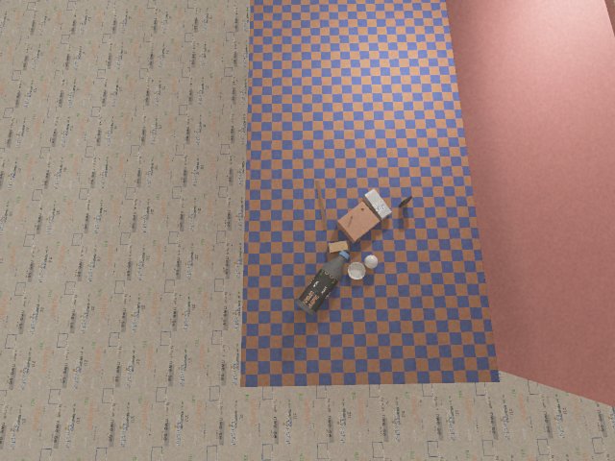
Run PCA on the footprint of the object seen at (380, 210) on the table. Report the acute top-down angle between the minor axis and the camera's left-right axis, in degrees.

33°.

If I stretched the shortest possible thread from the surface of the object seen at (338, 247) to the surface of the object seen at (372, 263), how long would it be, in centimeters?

6 cm.

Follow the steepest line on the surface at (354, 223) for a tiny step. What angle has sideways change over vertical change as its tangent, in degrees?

89°.

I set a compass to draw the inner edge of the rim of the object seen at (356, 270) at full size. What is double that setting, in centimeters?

5 cm.

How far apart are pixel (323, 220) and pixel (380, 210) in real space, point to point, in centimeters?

18 cm.

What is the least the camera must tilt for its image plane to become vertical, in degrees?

77°.

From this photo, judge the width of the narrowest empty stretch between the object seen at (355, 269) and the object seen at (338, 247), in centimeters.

4 cm.

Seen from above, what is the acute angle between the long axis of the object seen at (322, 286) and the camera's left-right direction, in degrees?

53°.

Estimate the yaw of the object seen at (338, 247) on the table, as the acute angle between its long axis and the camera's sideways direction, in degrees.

10°.

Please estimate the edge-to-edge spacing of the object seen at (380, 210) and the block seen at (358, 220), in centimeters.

1 cm.

